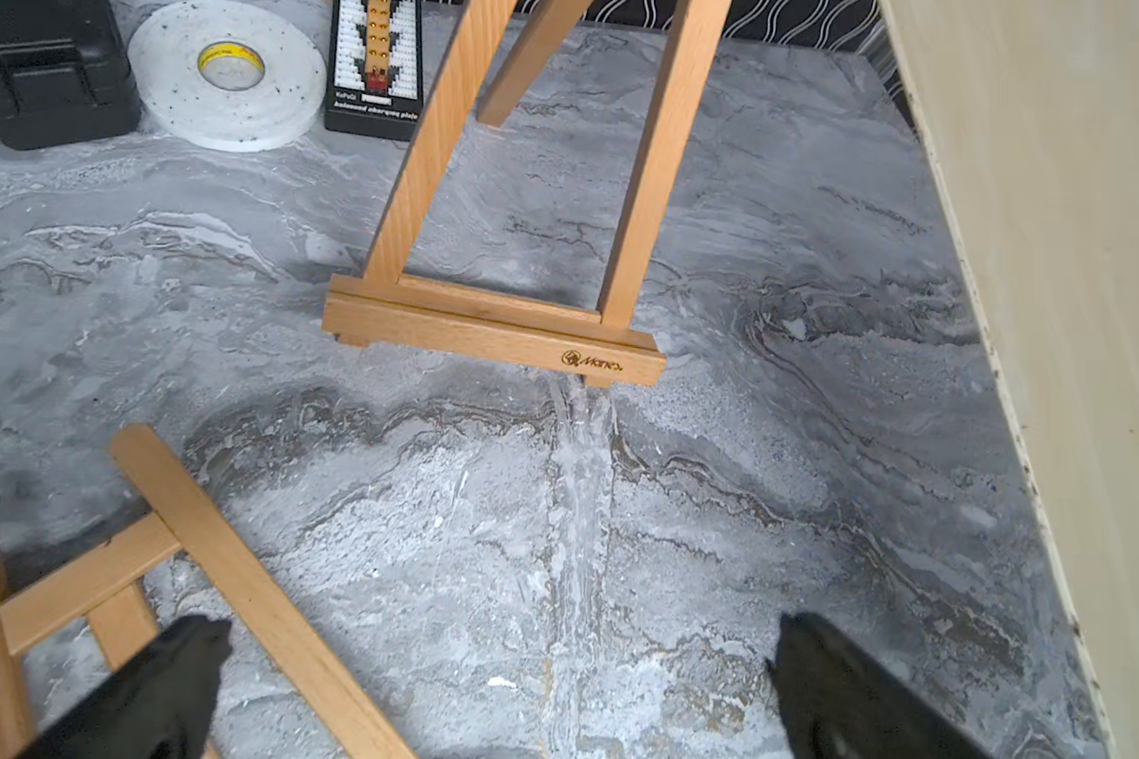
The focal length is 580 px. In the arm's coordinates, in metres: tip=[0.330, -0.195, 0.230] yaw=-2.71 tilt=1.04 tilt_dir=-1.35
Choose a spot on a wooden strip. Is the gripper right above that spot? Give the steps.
Wooden strip: pixel (148, 462)
Where the gripper would land: (361, 680)
Error right in the picture ≈ -0.103 m
Error up in the picture ≈ 0.078 m
Picture right, in the arm's axes = (cos(yaw), sin(yaw)) = (cos(-2.71), sin(-2.71)) = (-0.908, -0.418)
Picture up, in the arm's axes = (-sin(yaw), cos(yaw)) = (0.418, -0.908)
Move = error right × picture right + error up × picture up = -0.103 × (-0.908, -0.418) + 0.078 × (0.418, -0.908) = (0.126, -0.028) m
Goal = tip + move = (0.330, -0.195) + (0.126, -0.028) = (0.456, -0.223) m
Distance to move = √(0.126² + (-0.028)²) = 0.129 m
Lined up (within 0.02 m)? 0.129 ≥ 0.02, so no
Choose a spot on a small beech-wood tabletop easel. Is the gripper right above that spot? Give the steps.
Small beech-wood tabletop easel: pixel (380, 306)
Where the gripper would land: (361, 680)
Error right in the picture ≈ -0.013 m, ignoring height (the point only appears right of the landing spot because of the viewpoint)
Error up in the picture ≈ 0.154 m
Picture right, in the arm's axes = (cos(yaw), sin(yaw)) = (cos(-2.71), sin(-2.71)) = (-0.908, -0.418)
Picture up, in the arm's axes = (-sin(yaw), cos(yaw)) = (0.418, -0.908)
Move = error right × picture right + error up × picture up = -0.013 × (-0.908, -0.418) + 0.154 × (0.418, -0.908) = (0.076, -0.134) m
Goal = tip + move = (0.330, -0.195) + (0.076, -0.134) = (0.406, -0.329) m
Distance to move = √(0.076² + (-0.134)²) = 0.154 m
Lined up (within 0.02 m)? 0.154 ≥ 0.02, so no
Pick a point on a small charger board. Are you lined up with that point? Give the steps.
Small charger board: pixel (374, 89)
Where the gripper would land: (361, 680)
Error right in the picture ≈ -0.031 m, ignoring height (the point only appears right of the landing spot because of the viewpoint)
Error up in the picture ≈ 0.337 m
Picture right, in the arm's axes = (cos(yaw), sin(yaw)) = (cos(-2.71), sin(-2.71)) = (-0.908, -0.418)
Picture up, in the arm's axes = (-sin(yaw), cos(yaw)) = (0.418, -0.908)
Move = error right × picture right + error up × picture up = -0.031 × (-0.908, -0.418) + 0.337 × (0.418, -0.908) = (0.169, -0.293) m
Goal = tip + move = (0.330, -0.195) + (0.169, -0.293) = (0.499, -0.488) m
Distance to move = √(0.169² + (-0.293)²) = 0.338 m
Lined up (within 0.02 m)? 0.338 ≥ 0.02, so no
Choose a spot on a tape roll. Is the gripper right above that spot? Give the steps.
Tape roll: pixel (195, 42)
Where the gripper would land: (361, 680)
Error right in the picture ≈ -0.149 m
Error up in the picture ≈ 0.350 m
Picture right, in the arm's axes = (cos(yaw), sin(yaw)) = (cos(-2.71), sin(-2.71)) = (-0.908, -0.418)
Picture up, in the arm's axes = (-sin(yaw), cos(yaw)) = (0.418, -0.908)
Move = error right × picture right + error up × picture up = -0.149 × (-0.908, -0.418) + 0.350 × (0.418, -0.908) = (0.282, -0.256) m
Goal = tip + move = (0.330, -0.195) + (0.282, -0.256) = (0.612, -0.451) m
Distance to move = √(0.282² + (-0.256)²) = 0.381 m
Lined up (within 0.02 m)? 0.381 ≥ 0.02, so no
